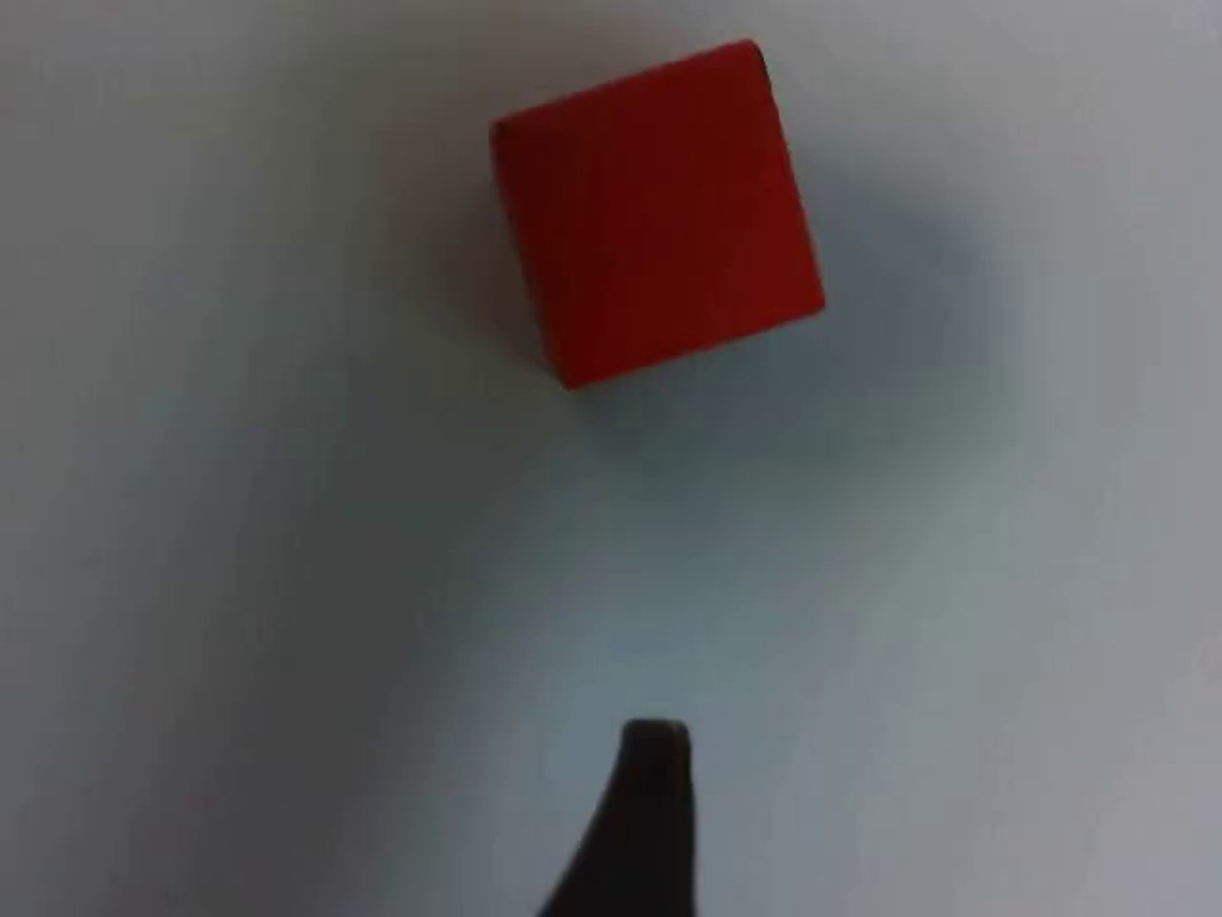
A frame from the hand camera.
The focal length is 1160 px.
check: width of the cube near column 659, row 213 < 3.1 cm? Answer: Nope.
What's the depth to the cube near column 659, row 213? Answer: 20.7 cm.
